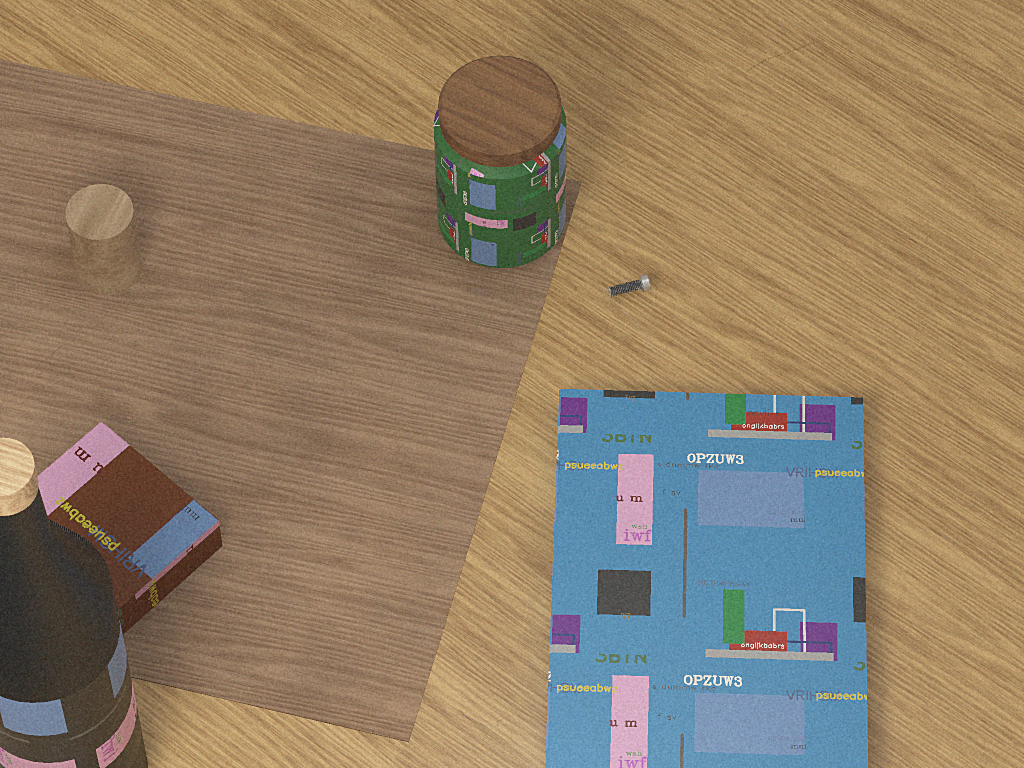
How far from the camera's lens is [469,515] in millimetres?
1969

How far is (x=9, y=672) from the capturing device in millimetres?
1720

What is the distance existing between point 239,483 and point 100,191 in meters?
0.179

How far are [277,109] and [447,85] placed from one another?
16.3cm

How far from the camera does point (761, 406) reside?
78.21 inches

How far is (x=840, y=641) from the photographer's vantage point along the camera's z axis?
6.269 feet

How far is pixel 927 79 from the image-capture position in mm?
2121

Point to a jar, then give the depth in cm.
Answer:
(500, 162), 196.6 cm

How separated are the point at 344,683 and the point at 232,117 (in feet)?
1.204

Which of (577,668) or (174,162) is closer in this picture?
(577,668)

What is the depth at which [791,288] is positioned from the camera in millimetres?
2045

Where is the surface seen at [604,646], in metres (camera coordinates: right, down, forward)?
(0.047, 0.134, 1.910)

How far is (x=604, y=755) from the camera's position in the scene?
73.90 inches

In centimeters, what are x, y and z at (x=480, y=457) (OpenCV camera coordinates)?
(-1.7, 3.9, 198.8)

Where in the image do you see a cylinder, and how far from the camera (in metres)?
(104, 239), 2.000 metres

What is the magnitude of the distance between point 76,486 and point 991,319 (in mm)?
504

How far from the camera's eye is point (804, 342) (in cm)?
202.6

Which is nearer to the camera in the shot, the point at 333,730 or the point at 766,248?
the point at 333,730
